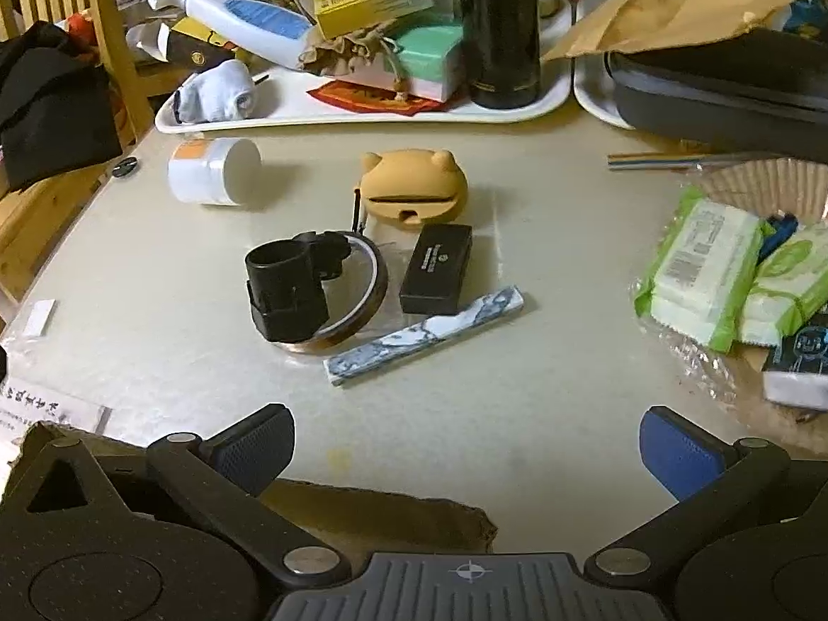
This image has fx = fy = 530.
nearer to lens (the table located at [546, 442] / the small black box located at [436, 268]): the table
the black cylinder located at [287, 297] vs the white jar located at [213, 172] closest: the black cylinder
the marbled stick located at [422, 335] depth value: 12 inches
camera depth of the yellow frog-shaped case located at [415, 190]: 13 inches
